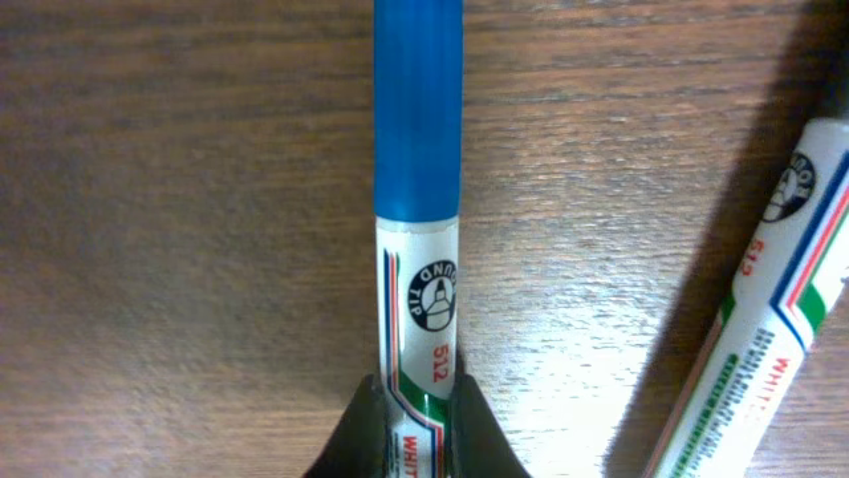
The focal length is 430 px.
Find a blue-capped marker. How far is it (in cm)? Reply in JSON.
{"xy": [417, 24], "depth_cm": 6.4}
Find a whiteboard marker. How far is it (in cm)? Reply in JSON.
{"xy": [791, 272], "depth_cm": 7.6}
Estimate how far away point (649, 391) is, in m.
0.10
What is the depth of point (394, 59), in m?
0.07
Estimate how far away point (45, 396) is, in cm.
9.9
